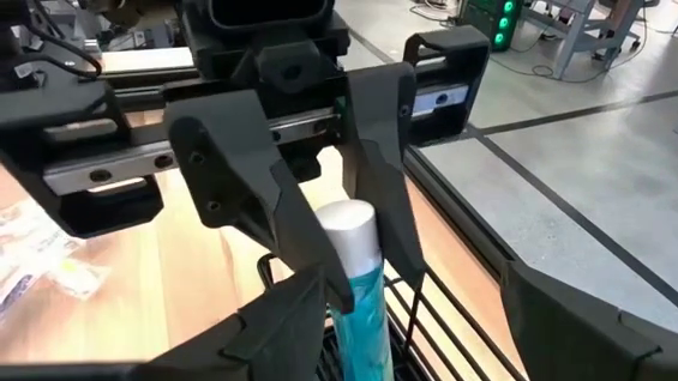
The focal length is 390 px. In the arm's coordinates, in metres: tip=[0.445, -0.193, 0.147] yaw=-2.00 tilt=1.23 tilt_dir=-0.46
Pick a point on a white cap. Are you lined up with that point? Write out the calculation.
White cap: pixel (351, 235)
Spot straight below the gripper: below the picture
Gap right in the picture: about -0.020 m
Gap up in the picture: about 0.020 m
Picture right, in the arm's axes = (cos(yaw), sin(yaw)) = (cos(-2.00), sin(-2.00)) = (-0.416, -0.909)
Picture up, in the arm's axes = (-sin(yaw), cos(yaw)) = (0.909, -0.416)
Move = gap right * picture right + gap up * picture up = -0.020 * (-0.416, -0.909) + 0.020 * (0.909, -0.416) = (0.027, 0.010) m
Target = tip + move = (0.445, -0.193) + (0.027, 0.010) = (0.472, -0.183) m
Distance to move = sqrt(0.027^2 + 0.010^2) = 0.029 m
Lined up (within 0.02 m)? 0.029 >= 0.02, so no
